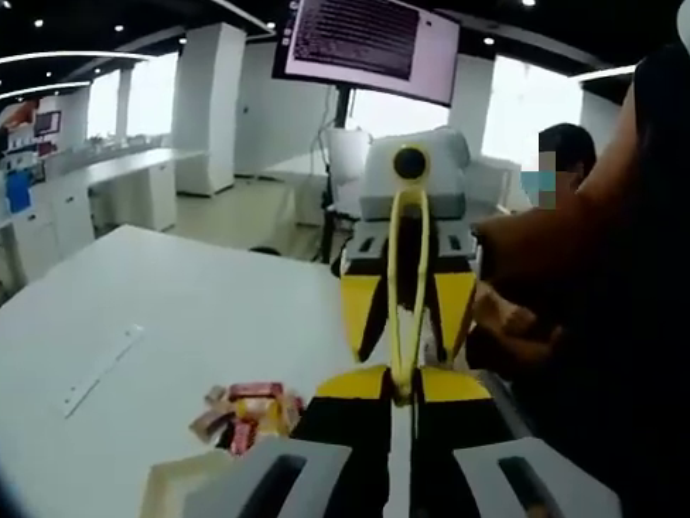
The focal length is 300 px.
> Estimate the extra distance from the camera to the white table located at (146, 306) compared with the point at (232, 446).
28cm
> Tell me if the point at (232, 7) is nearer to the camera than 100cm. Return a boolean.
False
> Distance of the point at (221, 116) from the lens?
378cm
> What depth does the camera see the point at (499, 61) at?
336cm
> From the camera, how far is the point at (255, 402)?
42cm
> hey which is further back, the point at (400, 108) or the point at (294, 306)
The point at (400, 108)
